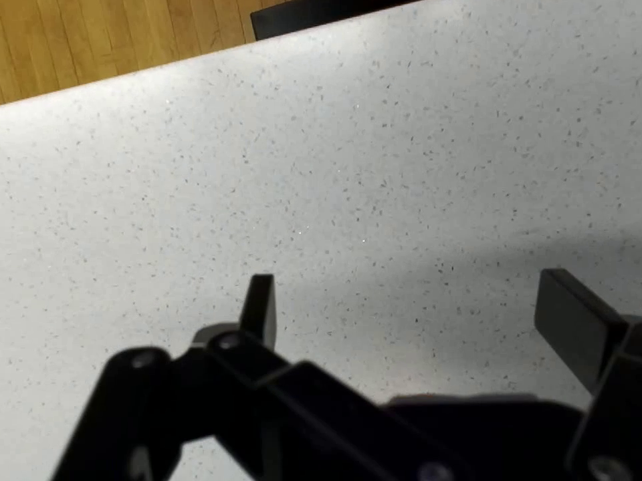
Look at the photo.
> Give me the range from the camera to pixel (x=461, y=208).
Looks like 12.8 in.
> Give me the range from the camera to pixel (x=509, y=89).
Looks like 12.0 in.
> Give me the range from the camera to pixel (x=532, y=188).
Looks like 12.4 in.
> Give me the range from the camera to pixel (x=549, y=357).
Looks like 13.3 in.
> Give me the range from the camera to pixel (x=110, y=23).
Looks like 51.7 in.
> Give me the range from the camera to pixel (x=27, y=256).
Looks like 15.0 in.
